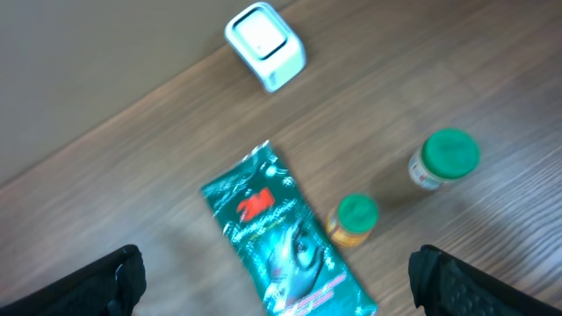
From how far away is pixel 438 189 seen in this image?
17.02 inches

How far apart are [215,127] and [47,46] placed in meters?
0.268

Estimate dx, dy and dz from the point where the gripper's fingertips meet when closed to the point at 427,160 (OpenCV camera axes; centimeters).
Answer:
(19.0, -3.2, 27.4)

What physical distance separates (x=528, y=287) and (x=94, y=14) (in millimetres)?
712

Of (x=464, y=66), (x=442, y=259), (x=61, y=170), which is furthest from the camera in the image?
(x=61, y=170)

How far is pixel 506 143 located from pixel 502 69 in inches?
5.32

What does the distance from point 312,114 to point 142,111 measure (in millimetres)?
336

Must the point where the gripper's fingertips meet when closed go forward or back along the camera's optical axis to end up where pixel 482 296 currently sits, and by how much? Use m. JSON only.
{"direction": "back", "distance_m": 0.030}

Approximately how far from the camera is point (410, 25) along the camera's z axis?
53.2 cm

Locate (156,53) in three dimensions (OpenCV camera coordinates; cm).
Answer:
(-22.8, -19.2, 51.6)

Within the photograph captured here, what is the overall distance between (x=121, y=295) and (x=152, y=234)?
44.2 cm

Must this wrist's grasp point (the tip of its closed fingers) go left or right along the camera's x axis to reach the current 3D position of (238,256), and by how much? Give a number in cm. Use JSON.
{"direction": "left", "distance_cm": 6.7}

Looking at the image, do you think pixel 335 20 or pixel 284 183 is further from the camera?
pixel 335 20

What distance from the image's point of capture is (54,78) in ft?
1.479

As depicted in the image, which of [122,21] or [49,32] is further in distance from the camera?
[122,21]

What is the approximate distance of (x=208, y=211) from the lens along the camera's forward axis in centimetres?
47.8

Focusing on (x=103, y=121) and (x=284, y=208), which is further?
(x=103, y=121)

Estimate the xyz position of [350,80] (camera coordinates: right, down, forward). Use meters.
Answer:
(0.124, -0.142, 0.514)

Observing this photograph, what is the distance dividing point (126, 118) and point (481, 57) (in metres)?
0.668

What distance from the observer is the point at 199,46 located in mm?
554

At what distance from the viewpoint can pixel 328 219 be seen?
41.0cm

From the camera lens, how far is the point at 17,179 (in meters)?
0.559

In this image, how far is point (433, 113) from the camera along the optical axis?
1.545 ft

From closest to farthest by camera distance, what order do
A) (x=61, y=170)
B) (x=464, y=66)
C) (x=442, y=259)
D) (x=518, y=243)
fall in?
(x=442, y=259), (x=518, y=243), (x=464, y=66), (x=61, y=170)

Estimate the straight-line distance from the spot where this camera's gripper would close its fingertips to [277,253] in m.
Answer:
0.344

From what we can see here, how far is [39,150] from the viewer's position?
1.784ft

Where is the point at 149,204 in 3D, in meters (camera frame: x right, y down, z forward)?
(-0.232, 0.081, 0.498)
